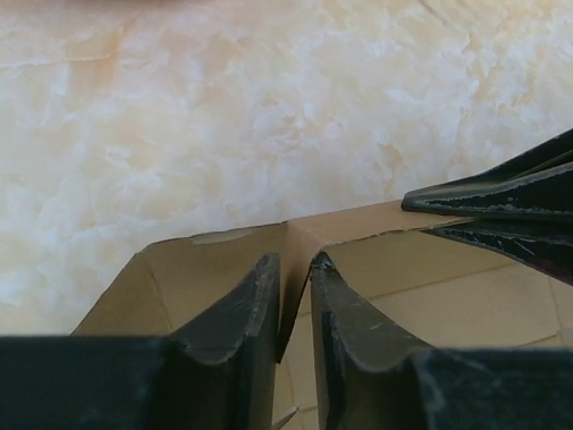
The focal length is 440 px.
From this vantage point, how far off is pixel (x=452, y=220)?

14.4 centimetres

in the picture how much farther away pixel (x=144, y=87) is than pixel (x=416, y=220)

13.2 centimetres

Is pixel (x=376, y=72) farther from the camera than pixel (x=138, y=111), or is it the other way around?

pixel (x=376, y=72)

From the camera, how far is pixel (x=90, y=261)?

24.6 centimetres

